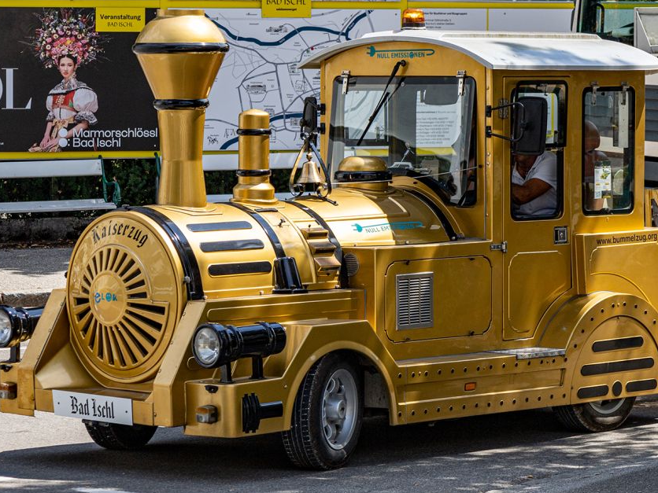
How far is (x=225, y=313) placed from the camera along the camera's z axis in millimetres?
13074

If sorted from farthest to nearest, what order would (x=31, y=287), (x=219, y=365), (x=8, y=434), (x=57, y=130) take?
(x=57, y=130) → (x=31, y=287) → (x=8, y=434) → (x=219, y=365)

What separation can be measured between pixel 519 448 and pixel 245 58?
17035mm

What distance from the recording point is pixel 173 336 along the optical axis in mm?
13063

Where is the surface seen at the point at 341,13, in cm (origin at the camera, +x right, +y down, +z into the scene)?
(16, -307, 3191)

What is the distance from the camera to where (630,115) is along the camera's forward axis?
1601 centimetres

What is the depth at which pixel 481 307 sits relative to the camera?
49.0 feet

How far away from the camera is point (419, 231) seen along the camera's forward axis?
1483 centimetres

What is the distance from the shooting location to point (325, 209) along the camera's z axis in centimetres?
1464

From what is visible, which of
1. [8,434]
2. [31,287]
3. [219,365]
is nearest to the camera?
[219,365]

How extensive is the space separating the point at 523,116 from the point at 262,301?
7.52 ft

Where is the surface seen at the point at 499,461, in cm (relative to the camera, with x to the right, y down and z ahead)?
(101, 127, 1427)

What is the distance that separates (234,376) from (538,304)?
112 inches

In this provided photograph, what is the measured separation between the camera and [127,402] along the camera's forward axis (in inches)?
514

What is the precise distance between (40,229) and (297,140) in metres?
3.66

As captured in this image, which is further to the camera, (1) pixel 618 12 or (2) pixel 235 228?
(1) pixel 618 12

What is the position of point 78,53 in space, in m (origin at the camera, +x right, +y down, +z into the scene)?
(-3.16, -2.44, 30.51)

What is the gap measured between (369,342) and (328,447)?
0.65 meters

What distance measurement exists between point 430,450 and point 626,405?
191 cm

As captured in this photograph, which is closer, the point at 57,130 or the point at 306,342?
the point at 306,342

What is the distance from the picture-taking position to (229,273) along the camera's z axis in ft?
44.2

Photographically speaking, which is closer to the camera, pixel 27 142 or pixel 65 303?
pixel 65 303

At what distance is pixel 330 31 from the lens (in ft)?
105
